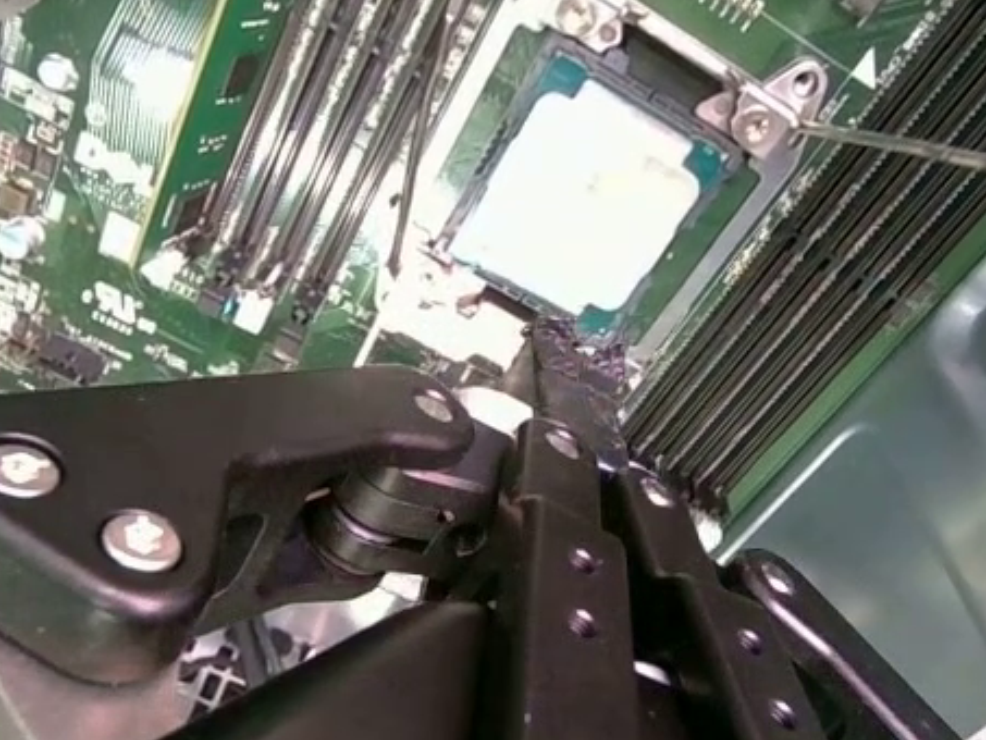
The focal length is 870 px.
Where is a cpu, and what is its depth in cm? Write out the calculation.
Position in the image: (586, 192)
Edges: (529, 289), (641, 112)
Size in the image = √((641 - 529)² + (289 - 112)²) = 209 px
Physical size ≈ 4.8 cm
Depth = focal length × physical size / size in the image = 870 × 4.8 / 209 = 20.0 cm
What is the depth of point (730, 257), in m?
0.21
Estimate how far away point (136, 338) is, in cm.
23.8
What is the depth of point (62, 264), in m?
0.23
